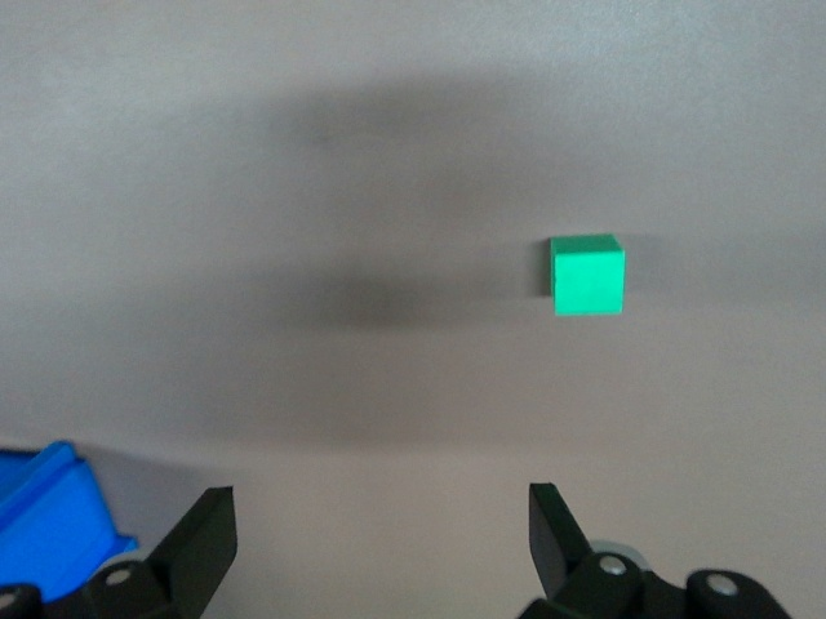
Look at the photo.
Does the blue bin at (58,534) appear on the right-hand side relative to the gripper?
No.
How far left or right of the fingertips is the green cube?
0.101 metres right.
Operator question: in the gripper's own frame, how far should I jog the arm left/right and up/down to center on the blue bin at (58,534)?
0.288 metres left and 0.157 metres down.
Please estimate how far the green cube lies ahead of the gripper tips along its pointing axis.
Roughly 0.107 metres.
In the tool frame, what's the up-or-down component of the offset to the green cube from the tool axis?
0.073 metres up.
